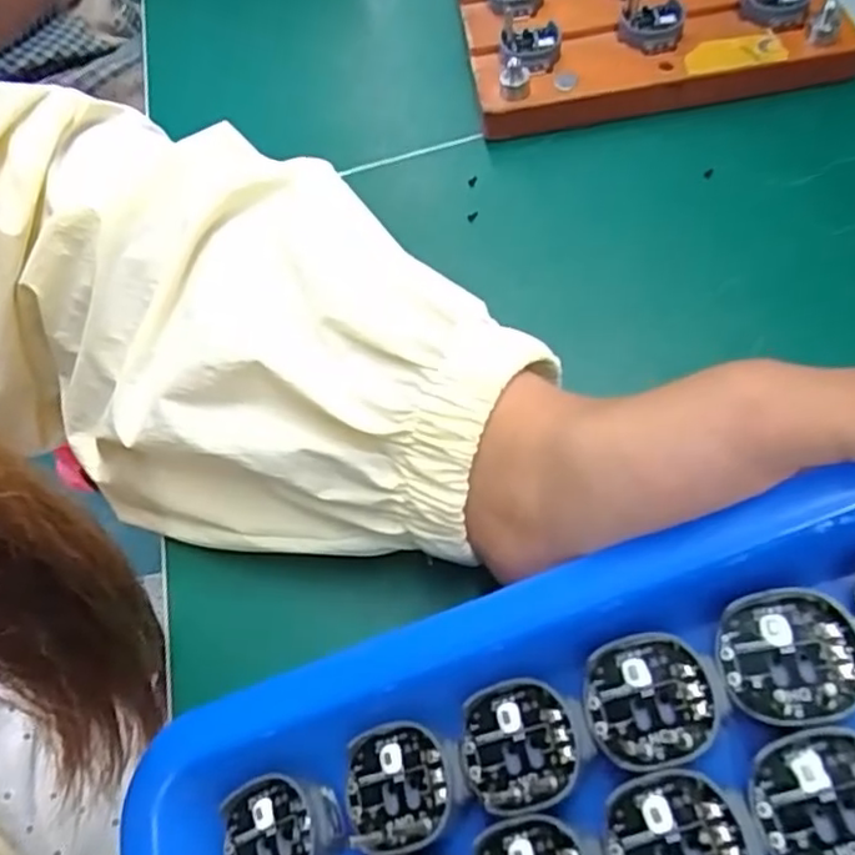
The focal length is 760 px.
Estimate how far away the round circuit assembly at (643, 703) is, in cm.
16.1
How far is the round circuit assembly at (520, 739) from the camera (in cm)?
16.6
